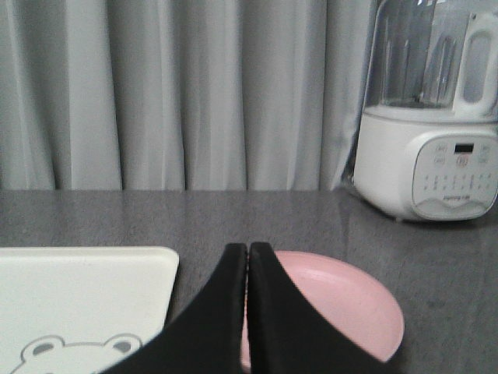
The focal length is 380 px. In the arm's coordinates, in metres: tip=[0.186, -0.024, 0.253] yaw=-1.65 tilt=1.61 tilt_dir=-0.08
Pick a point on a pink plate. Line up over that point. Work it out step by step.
Pink plate: at (350, 298)
Where the gripper would land: below the image
Error right in the image: about 0.122 m
Error up in the image: about 0.247 m
Image right, in the arm's axes = (cos(yaw), sin(yaw)) = (cos(-1.65), sin(-1.65)) = (-0.079, -0.997)
Image up, in the arm's axes = (-sin(yaw), cos(yaw)) = (0.997, -0.079)
Move = error right * image right + error up * image up = 0.122 * (-0.079, -0.997) + 0.247 * (0.997, -0.079) = (0.237, -0.141) m
Target = tip + move = (0.186, -0.024) + (0.237, -0.141) = (0.423, -0.165) m
Length of the move = sqrt(0.237^2 + (-0.141)^2) = 0.276 m
Lined up before the move (within 0.02 m)? 0.276 >= 0.02, so no
